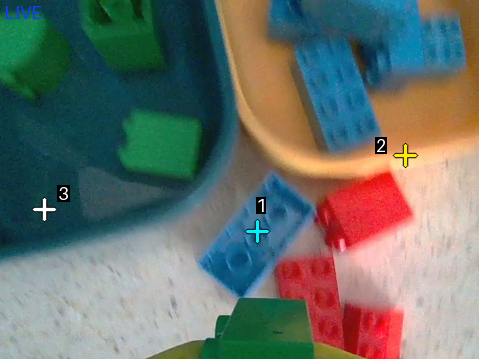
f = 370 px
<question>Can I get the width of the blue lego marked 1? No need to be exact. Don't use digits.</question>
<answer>Three centimetres.</answer>
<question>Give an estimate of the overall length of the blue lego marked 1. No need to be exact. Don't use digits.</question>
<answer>Six centimetres.</answer>
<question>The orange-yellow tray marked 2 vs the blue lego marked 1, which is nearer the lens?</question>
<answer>The orange-yellow tray.</answer>
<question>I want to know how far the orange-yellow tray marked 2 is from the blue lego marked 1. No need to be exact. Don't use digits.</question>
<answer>Eight centimetres.</answer>
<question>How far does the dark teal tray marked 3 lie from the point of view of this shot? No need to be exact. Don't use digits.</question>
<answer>Twenty-one centimetres.</answer>
